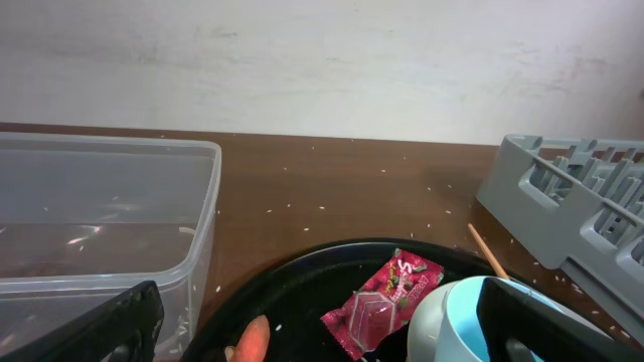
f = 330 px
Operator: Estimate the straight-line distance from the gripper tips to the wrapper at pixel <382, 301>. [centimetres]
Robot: 22.8
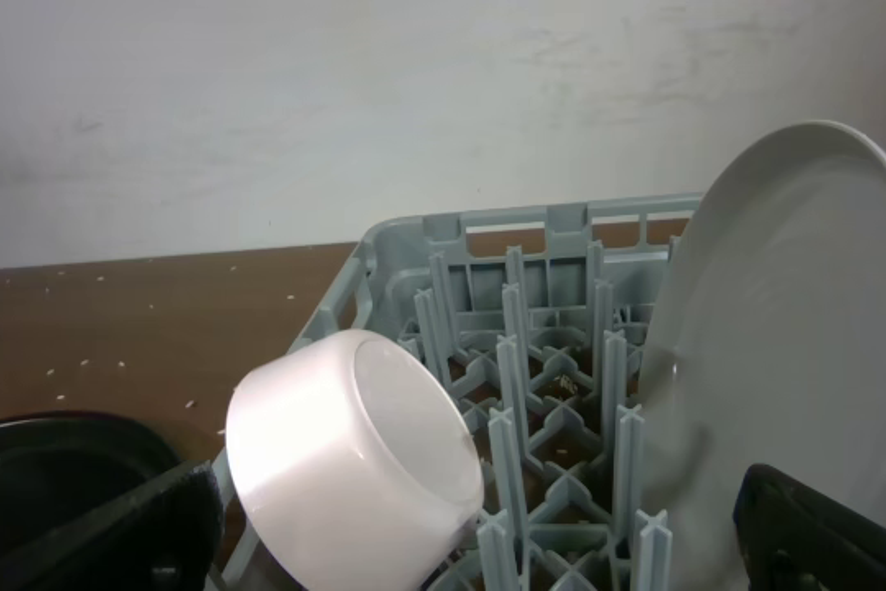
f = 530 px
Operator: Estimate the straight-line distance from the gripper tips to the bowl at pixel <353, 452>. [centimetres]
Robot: 10.6
